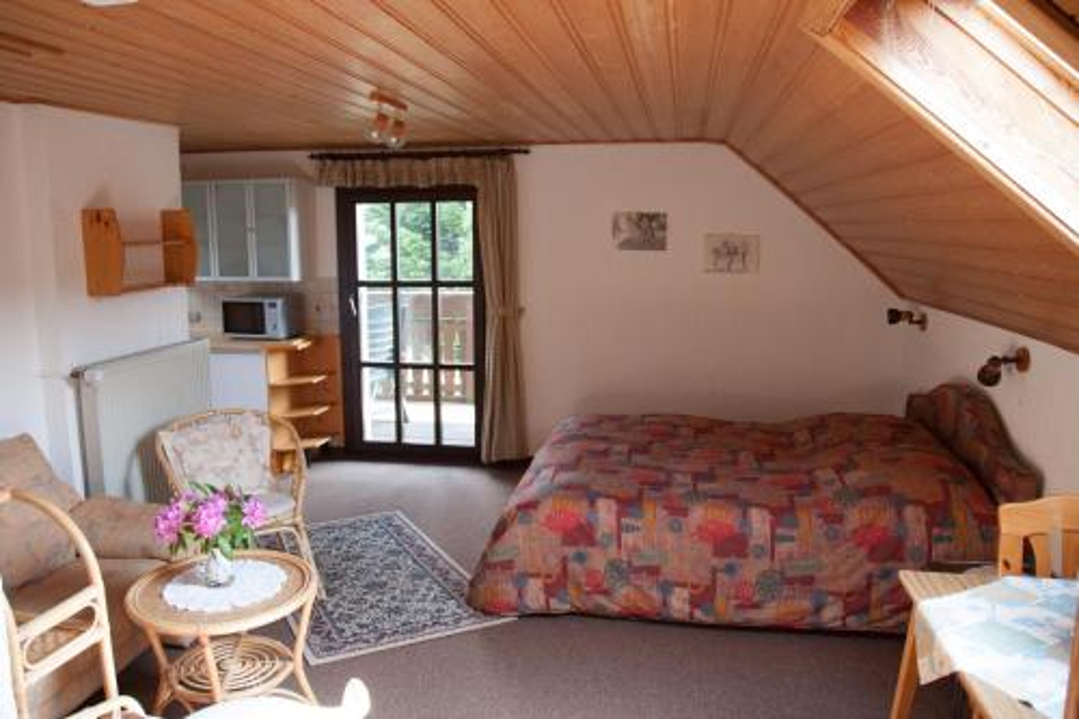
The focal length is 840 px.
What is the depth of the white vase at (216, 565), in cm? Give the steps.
Opposite edges: (217, 548), (217, 587)
Real span ≈ 13.0 cm
Span in pixels = 587 - 548 = 39 px
Distance from the camera = focal length * real span / span in pixels = 840 * 13.0 / 39 = 280.0 cm
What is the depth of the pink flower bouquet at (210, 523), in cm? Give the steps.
Opposite edges: (154, 519), (268, 519)
Real span ≈ 37.2 cm
Span in pixels = 268 - 154 = 114 px
Distance from the camera = focal length * real span / span in pixels = 840 * 37.2 / 114 = 274.1 cm
